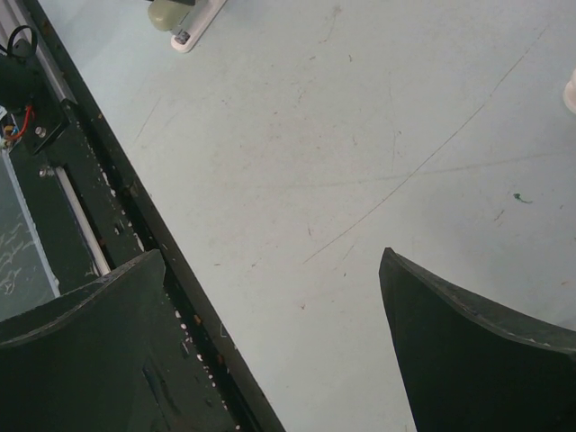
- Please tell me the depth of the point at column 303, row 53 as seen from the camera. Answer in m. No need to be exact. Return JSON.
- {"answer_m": 0.38}
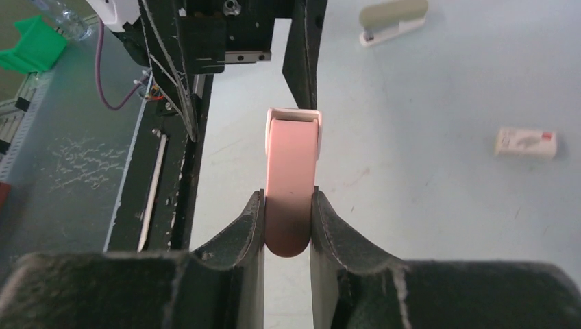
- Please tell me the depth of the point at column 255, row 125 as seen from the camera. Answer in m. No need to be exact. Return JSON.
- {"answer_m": 0.50}
